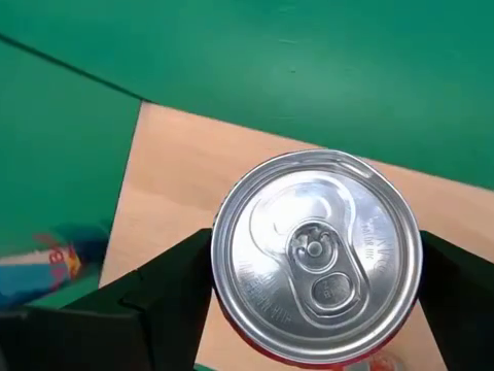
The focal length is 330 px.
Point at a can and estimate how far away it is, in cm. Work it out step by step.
Position in the image: (316, 248)
Opposite edges: (214, 273), (420, 244)
Span in pixels = √((420 - 214)² + (273 - 244)²) = 208 px
True span ≈ 5.3 cm
Distance from the camera = focal length × true span / span in pixels = 330 × 5.3 / 208 = 8.4 cm
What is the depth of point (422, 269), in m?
0.089
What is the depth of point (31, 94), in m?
0.342
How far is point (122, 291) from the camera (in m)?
0.064
